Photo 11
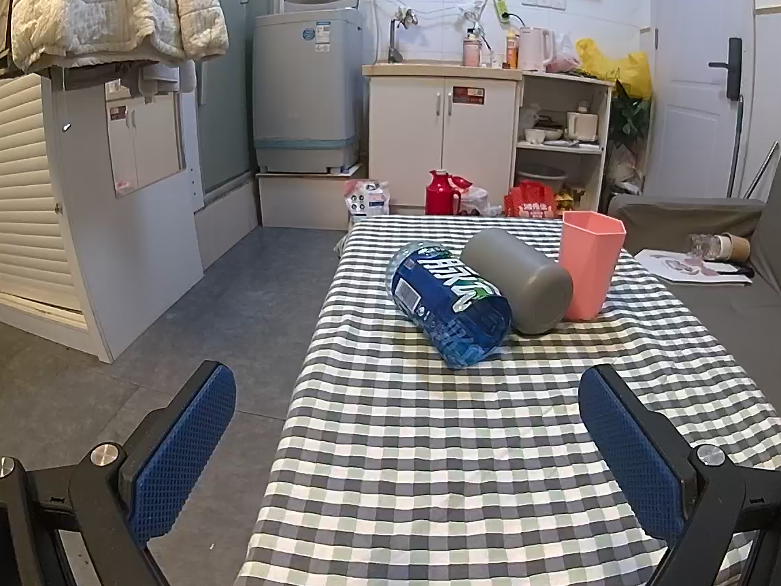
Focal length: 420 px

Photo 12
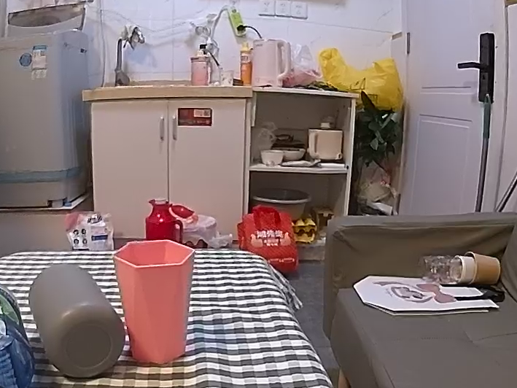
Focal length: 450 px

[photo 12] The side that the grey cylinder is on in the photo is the left.
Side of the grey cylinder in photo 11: right.
